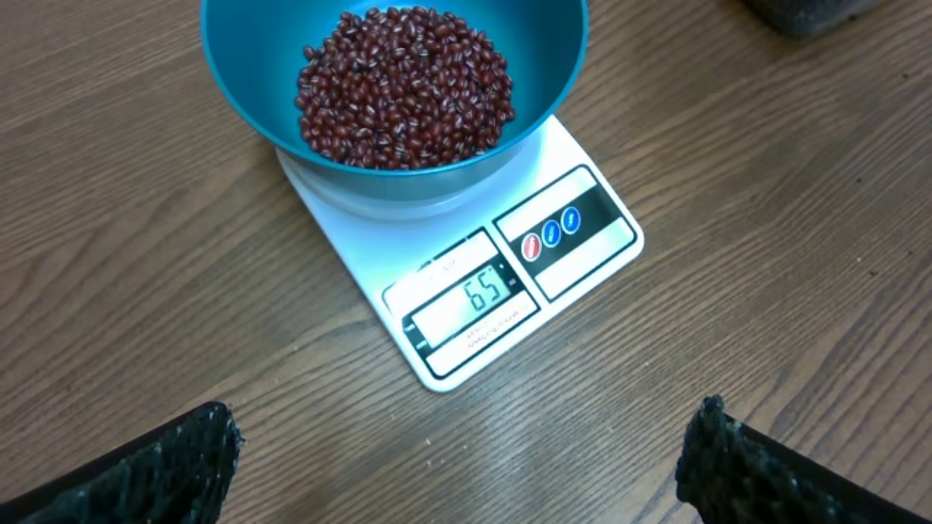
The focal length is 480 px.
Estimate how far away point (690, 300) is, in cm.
27.9
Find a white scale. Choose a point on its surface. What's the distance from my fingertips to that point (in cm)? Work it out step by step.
Where the fingertips would meet: at (462, 430), depth ≈ 9.5 cm
White scale: at (471, 262), depth ≈ 25.7 cm
Forward = object depth − fingertip depth = 25.7 − 9.5 = 16.2 cm
Right of the fingertips ≈ 0.3 cm
Down from the fingertips ≈ -3.4 cm
Straight-line distance = √(forward² + right² + down²) = √(16.2² + 0.3² + (-3.4)²) = 16.6 cm
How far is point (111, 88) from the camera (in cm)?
29.9
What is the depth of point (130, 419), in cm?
24.2
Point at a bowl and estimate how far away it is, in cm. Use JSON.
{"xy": [257, 34], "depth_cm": 22.8}
